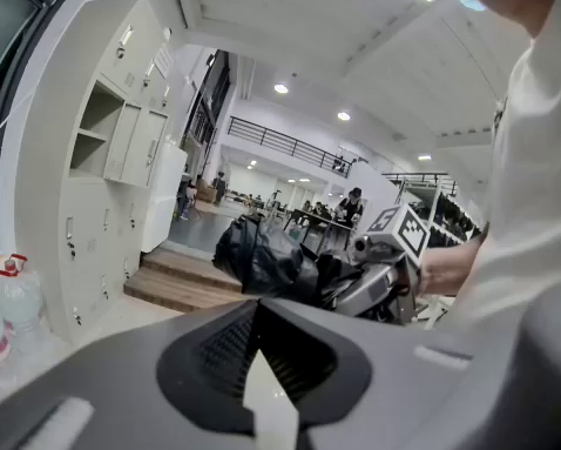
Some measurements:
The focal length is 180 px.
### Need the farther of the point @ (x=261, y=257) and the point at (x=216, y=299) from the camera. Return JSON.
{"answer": "point at (x=216, y=299)"}

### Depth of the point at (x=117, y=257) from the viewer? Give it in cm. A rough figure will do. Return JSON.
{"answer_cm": 92}

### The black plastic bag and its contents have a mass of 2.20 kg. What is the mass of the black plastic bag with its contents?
The black plastic bag and its contents have a mass of 2.20 kg.

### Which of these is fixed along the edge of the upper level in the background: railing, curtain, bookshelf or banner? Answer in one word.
Railing

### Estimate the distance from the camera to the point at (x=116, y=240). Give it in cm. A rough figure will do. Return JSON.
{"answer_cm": 87}

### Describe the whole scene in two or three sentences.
A wide-angle view shows a bright indoor space with white walls, ceiling lights and an upper level with a dark railing. Pale lockers stand on the left beside wooden steps, and a shiny black plastic bag sits near the middle. On the right, someone in a white top is close to the camera, next to a gripper-like device with a black-and-white marker, while another person stands farther back.

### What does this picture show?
It shows a large indoor workspace seen from a gripper-mounted camera, with lockers, a black plastic bag, a marker-tagged device and people in view.

